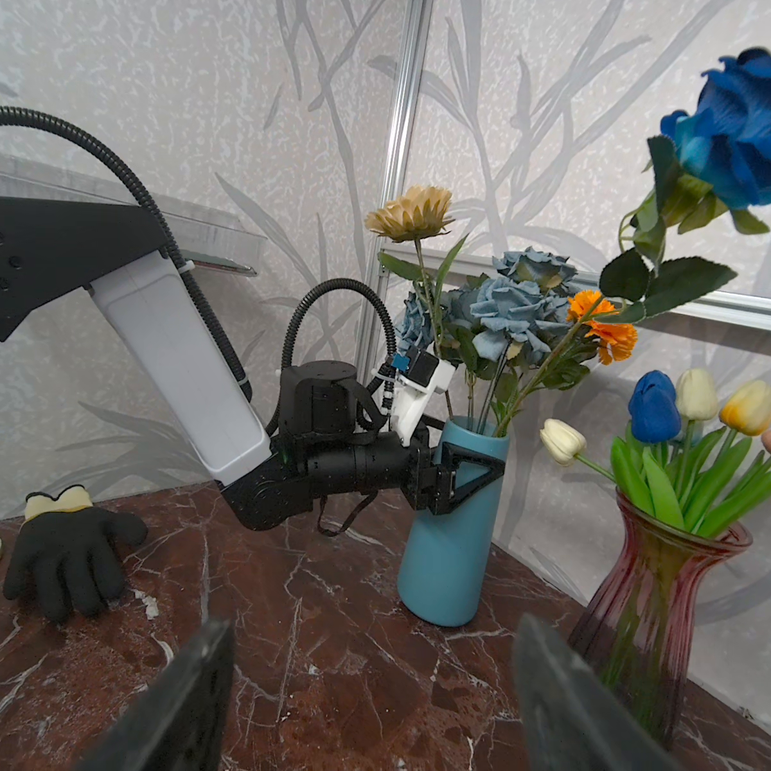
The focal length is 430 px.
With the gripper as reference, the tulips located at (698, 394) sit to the right.
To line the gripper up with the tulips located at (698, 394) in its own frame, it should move 28 cm to the right and 9 cm down.
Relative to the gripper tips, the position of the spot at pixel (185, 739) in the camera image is lower.
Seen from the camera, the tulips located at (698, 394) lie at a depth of 38 cm.
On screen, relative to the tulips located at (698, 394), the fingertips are lower.
